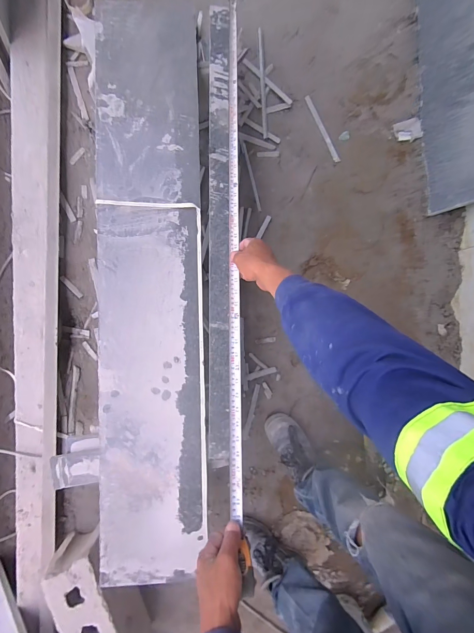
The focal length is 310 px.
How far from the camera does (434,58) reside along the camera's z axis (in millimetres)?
1082

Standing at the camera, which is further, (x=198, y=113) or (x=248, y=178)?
(x=248, y=178)

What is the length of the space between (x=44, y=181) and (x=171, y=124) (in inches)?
19.13

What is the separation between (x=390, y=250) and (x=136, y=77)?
949 mm

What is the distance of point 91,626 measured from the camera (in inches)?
33.68

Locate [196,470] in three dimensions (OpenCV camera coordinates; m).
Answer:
(-0.104, 0.397, 0.796)

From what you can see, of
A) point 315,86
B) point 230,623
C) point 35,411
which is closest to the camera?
point 230,623

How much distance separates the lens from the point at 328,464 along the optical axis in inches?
40.19

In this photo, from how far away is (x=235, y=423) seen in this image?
55.8 cm

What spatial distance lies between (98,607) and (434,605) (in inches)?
34.67

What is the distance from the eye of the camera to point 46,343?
97.9 centimetres

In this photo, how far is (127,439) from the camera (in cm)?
79.1

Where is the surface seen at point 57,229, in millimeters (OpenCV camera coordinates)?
(-582, -282, 996)

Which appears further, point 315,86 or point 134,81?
point 315,86

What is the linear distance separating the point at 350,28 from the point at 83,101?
0.99 m

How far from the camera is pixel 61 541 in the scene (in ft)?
3.26

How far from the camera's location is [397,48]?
3.718ft

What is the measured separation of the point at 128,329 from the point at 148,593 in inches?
36.02

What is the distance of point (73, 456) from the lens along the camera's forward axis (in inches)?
31.71

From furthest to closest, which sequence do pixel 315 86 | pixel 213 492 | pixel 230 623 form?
pixel 315 86 → pixel 213 492 → pixel 230 623

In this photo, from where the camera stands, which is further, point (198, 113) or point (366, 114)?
point (366, 114)

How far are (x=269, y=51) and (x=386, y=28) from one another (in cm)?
46.2

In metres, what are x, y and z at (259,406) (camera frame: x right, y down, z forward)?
(0.078, 0.309, 1.061)
